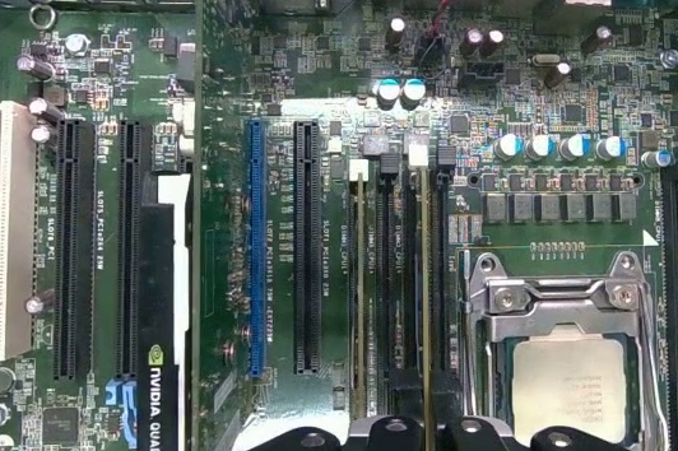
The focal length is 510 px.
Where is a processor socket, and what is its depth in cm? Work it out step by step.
Pixel: (565, 358)
Edges: (461, 356), (651, 354)
Size in pixels = √((651 - 461)² + (356 - 354)²) = 190 px
Real size ≈ 7.5 cm
Depth = focal length · real size / size in pixels = 510 · 7.5 / 190 = 20.1 cm
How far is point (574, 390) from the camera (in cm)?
18.6
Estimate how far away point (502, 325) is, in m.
0.186
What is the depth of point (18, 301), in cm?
16.9
